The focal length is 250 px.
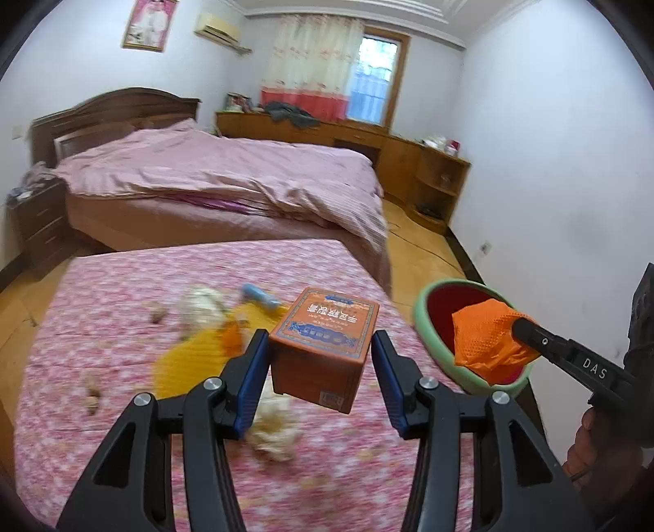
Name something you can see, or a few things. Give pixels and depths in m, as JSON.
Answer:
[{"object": "orange box", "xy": [325, 348], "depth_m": 0.105}]

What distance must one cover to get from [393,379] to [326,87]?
356.2 cm

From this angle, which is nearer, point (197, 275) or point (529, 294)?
point (197, 275)

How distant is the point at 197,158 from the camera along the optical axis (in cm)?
126.5

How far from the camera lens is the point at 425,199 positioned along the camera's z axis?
2579mm

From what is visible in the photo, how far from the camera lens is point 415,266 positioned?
1724 millimetres

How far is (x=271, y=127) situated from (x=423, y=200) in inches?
81.60

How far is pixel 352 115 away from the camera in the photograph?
9.928 ft

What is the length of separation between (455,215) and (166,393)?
255.4 centimetres

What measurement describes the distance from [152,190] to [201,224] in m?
0.332

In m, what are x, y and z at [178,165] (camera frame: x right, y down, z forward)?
(-0.783, -0.564, 1.102)

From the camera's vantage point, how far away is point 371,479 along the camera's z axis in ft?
0.546

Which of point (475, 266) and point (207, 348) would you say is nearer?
point (207, 348)

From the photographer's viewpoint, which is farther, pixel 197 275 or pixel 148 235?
pixel 148 235

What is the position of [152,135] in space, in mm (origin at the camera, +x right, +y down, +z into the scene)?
(-1442, -1134, 1521)

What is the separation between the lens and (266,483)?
150 millimetres

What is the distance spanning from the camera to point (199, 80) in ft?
6.935

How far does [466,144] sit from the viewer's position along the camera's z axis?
6.799ft
